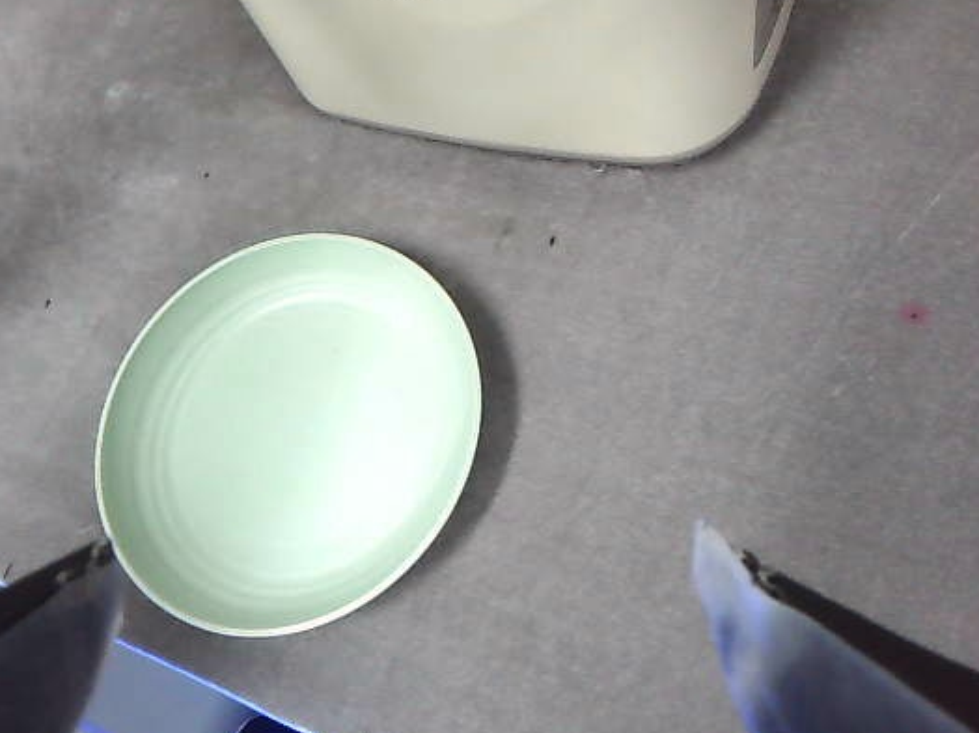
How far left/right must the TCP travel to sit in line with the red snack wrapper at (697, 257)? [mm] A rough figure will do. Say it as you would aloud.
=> Not in frame
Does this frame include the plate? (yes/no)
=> Yes
